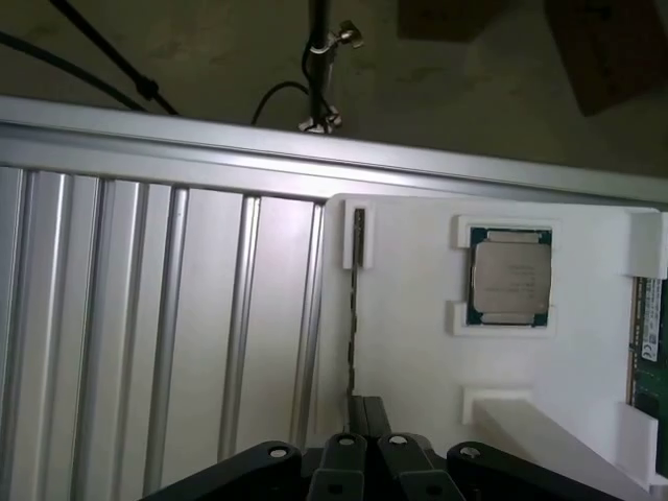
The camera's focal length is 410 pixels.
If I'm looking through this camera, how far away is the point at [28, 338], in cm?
22.3 cm
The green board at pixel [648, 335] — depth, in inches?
8.8 in
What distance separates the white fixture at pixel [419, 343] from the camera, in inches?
9.0 in
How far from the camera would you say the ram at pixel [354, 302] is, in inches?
7.9 in
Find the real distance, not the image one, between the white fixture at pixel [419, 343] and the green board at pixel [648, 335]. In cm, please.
12.6 cm
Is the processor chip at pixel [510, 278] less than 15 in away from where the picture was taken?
yes
